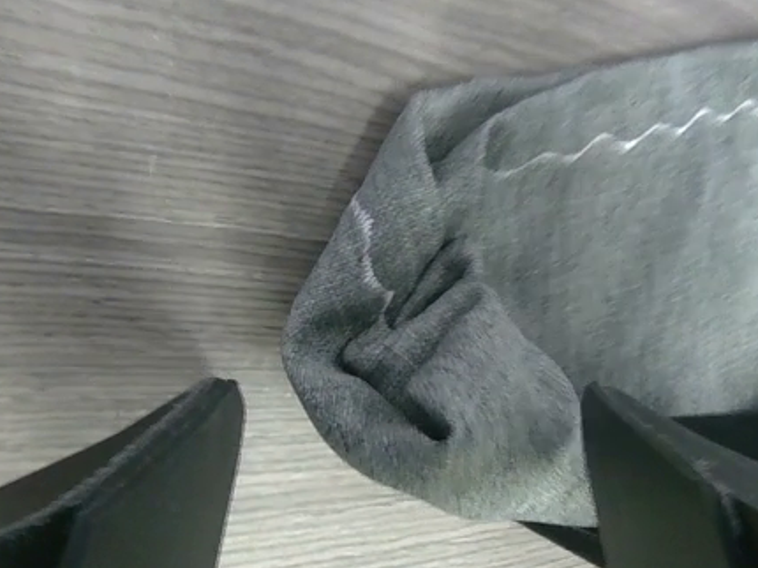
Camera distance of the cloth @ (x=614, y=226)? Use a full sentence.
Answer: The camera depth at the cloth is 21cm.
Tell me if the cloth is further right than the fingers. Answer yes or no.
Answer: Yes.
